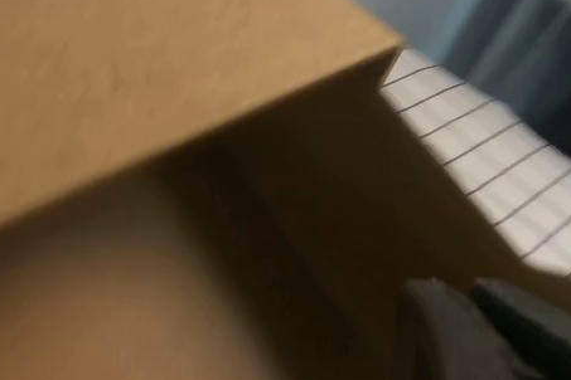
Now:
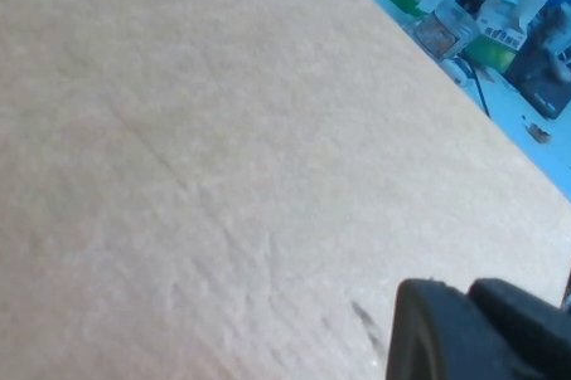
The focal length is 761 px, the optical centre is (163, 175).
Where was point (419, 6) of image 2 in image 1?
out of view
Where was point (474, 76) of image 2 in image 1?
out of view
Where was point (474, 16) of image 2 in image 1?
out of view
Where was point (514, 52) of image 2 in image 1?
out of view
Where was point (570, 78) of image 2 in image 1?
out of view
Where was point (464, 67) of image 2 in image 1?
out of view
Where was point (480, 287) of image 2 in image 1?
on the gripper
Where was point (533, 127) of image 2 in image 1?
out of view
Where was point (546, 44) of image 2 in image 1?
out of view
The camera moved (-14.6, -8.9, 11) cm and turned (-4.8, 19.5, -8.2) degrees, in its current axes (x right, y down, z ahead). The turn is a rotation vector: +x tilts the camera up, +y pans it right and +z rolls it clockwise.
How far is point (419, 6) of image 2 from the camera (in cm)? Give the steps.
In image 1: out of view, so can't triangulate
Depth by eye ~ 119.3 cm
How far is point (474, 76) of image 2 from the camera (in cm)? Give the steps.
In image 1: out of view, so can't triangulate
Depth by eye ~ 113.4 cm
